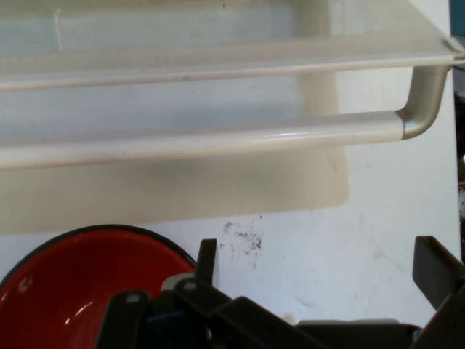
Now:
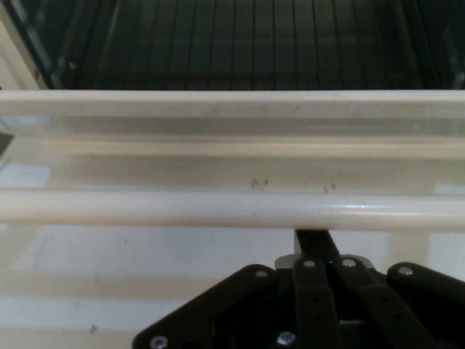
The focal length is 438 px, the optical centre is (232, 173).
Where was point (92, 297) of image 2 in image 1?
out of view
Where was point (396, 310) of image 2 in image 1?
on the gripper
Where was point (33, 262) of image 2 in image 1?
out of view
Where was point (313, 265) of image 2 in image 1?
on the gripper
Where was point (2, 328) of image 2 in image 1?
out of view
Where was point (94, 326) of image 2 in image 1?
out of view
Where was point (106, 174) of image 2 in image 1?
out of view
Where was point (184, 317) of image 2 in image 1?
on the gripper
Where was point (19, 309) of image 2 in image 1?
out of view
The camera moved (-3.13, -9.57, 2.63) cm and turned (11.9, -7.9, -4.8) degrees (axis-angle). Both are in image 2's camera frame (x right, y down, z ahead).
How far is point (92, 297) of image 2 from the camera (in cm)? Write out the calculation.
In image 1: out of view, so can't triangulate
Estimated depth ≈ 40.3 cm
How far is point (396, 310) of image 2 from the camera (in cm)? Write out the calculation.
In image 1: it moves with the camera, so can't triangulate
Estimated depth ≈ 10.5 cm
